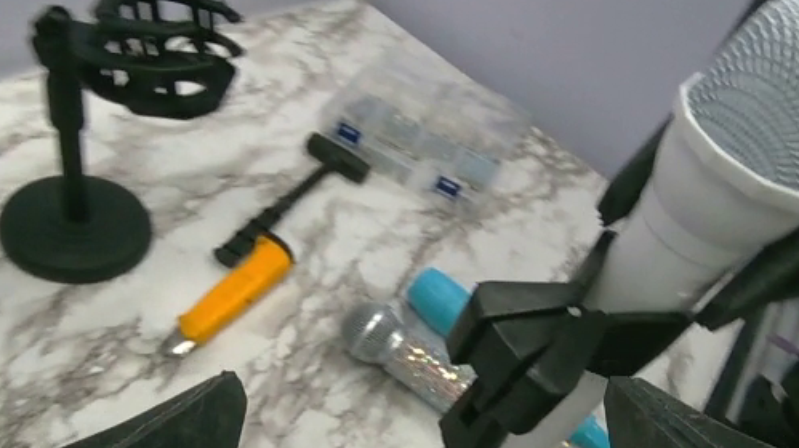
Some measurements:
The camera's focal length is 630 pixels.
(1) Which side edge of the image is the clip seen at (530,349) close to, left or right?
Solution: Right
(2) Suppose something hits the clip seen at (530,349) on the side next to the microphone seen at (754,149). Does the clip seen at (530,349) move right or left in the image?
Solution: Left
